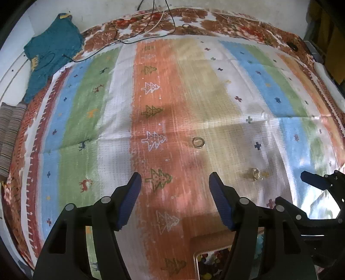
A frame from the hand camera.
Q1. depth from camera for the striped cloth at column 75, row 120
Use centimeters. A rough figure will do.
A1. Approx. 25 cm

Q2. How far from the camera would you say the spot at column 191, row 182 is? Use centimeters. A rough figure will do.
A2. Approx. 20 cm

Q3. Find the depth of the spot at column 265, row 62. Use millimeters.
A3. Approx. 346 mm

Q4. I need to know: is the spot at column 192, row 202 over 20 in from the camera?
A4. No

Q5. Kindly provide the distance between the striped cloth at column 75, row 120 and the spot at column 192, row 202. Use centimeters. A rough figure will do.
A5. Approx. 30 cm

